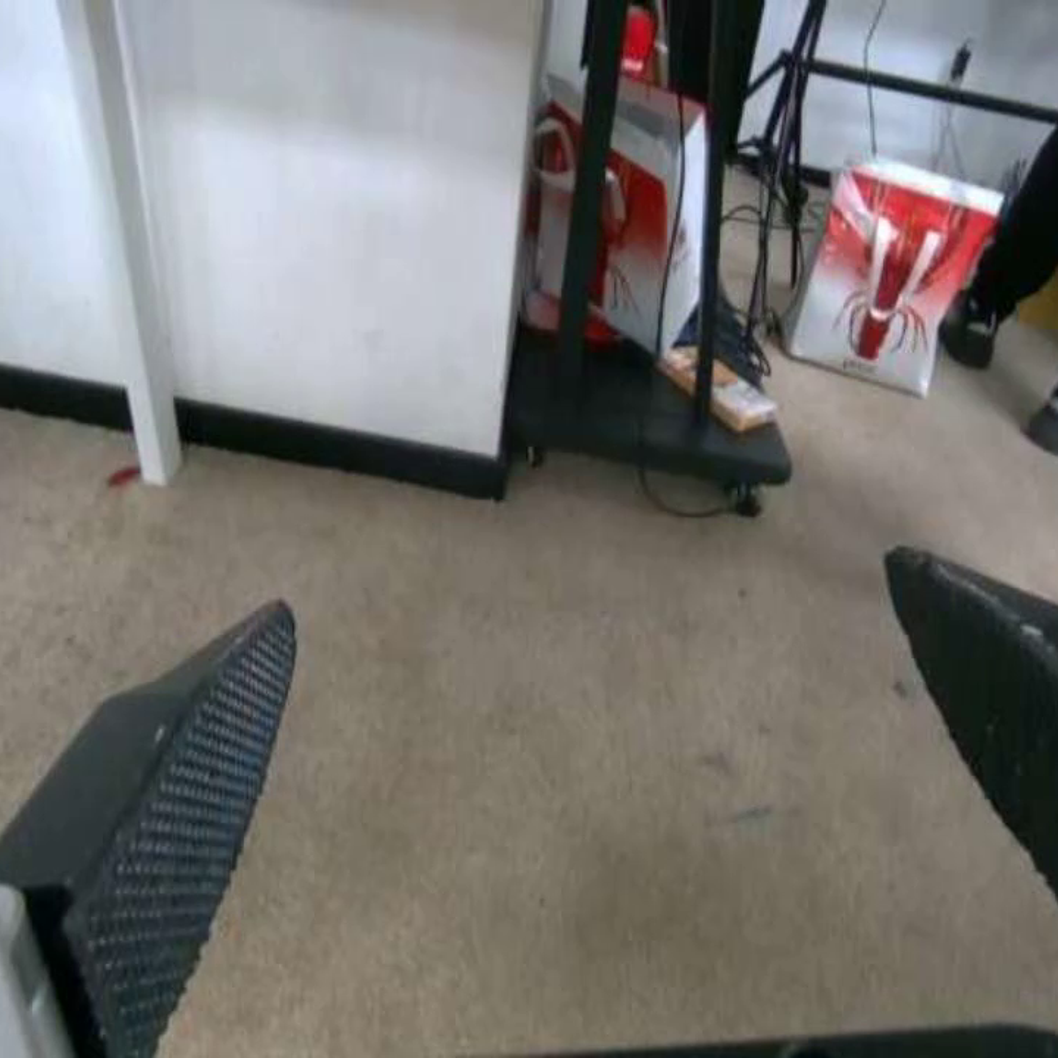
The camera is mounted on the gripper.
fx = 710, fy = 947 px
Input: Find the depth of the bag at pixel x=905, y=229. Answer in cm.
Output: 131.6 centimetres from the camera.
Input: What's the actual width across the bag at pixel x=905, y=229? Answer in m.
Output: I'd put it at 0.261 metres.
